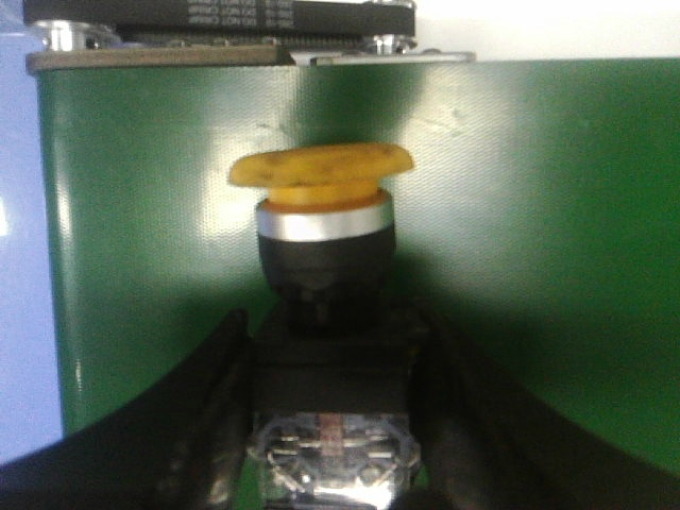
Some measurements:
Distance from point (224, 241) to point (207, 168) in metres? Roughly is fine. Number only. 0.02
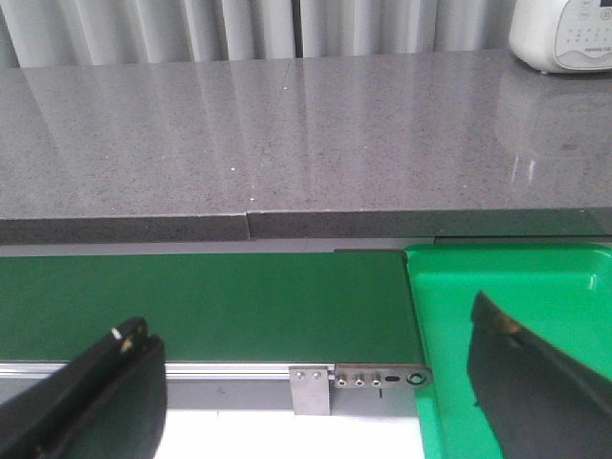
Distance from point (254, 334) to point (182, 164) in metres? Roughly is fine. Number only. 0.32
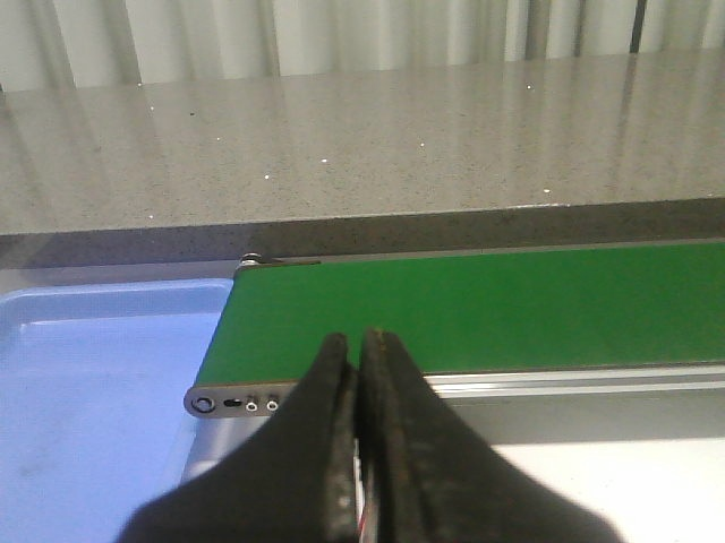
Distance from point (474, 411) to point (195, 333) in metres? Roughly is fine. Number only. 0.28
